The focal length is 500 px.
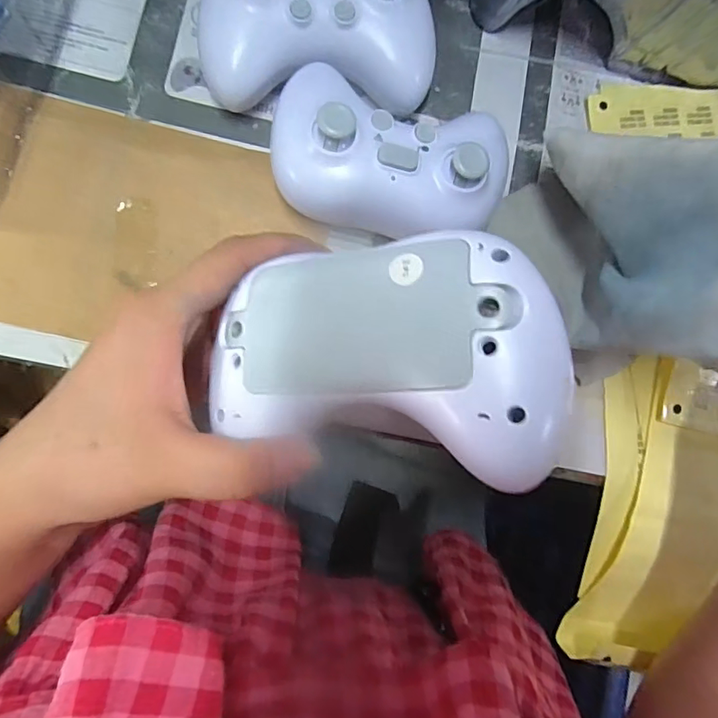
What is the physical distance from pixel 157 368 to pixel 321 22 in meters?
0.176

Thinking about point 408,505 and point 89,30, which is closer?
point 89,30

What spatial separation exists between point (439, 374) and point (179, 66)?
0.222 metres

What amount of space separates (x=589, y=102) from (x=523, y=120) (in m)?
0.039

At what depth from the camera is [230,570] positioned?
0.810 ft

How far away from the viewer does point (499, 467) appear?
129 millimetres

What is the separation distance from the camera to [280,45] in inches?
8.83

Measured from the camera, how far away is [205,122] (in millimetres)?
246

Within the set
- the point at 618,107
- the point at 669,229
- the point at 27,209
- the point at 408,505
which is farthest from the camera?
the point at 408,505

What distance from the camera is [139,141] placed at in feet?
0.773

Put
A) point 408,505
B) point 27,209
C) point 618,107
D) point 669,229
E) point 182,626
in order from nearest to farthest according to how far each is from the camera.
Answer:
point 182,626, point 669,229, point 27,209, point 618,107, point 408,505

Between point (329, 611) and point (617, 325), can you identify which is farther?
point (329, 611)

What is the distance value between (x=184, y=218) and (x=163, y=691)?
0.190 meters

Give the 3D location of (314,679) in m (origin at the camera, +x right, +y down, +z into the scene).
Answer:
(-0.016, 0.115, 0.183)

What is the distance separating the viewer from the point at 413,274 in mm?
137

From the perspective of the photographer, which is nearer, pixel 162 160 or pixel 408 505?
pixel 162 160

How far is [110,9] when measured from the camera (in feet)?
0.796

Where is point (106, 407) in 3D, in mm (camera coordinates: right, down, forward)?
(-78, 15, 152)

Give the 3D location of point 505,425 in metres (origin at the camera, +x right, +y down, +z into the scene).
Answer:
(0.036, 0.016, 0.125)

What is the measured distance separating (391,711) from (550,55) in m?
0.327

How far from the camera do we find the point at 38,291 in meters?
0.225

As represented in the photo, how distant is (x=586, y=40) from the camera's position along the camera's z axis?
28.5 centimetres

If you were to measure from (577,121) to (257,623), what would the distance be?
11.79 inches
